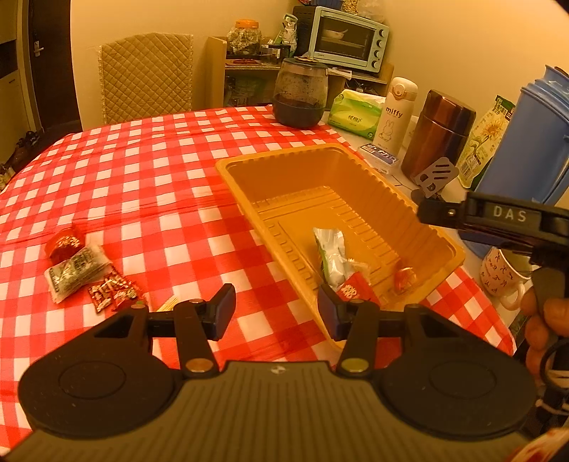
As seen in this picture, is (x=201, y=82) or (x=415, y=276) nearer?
(x=415, y=276)

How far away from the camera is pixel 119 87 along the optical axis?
2.879 feet

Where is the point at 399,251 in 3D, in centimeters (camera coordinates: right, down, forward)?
(16.6, 3.7, 33.4)

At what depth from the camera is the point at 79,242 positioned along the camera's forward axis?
0.255 metres

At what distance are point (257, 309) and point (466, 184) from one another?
58.6 cm

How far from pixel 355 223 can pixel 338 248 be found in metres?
0.087

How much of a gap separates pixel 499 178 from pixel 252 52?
112.5cm

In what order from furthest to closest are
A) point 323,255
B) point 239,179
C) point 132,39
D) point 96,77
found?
1. point 96,77
2. point 132,39
3. point 239,179
4. point 323,255

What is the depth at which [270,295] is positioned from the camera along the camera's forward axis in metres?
0.272

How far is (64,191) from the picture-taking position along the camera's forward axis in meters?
0.346

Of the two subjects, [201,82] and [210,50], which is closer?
[210,50]

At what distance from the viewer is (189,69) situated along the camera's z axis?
979mm

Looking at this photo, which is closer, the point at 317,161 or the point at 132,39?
the point at 317,161

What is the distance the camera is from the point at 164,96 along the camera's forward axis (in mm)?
1007

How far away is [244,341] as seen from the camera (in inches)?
9.10

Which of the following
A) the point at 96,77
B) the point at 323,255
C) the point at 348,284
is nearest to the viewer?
the point at 348,284

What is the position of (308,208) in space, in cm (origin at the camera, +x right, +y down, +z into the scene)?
(4.5, -2.4, 38.3)

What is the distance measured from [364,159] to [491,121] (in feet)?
1.327

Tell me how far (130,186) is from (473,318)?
541mm

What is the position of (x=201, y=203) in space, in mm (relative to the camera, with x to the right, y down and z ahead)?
(-105, -29, 359)

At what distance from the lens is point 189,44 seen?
90.8cm

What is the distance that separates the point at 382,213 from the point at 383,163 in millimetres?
175

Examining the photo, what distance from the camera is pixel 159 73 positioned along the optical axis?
931 mm
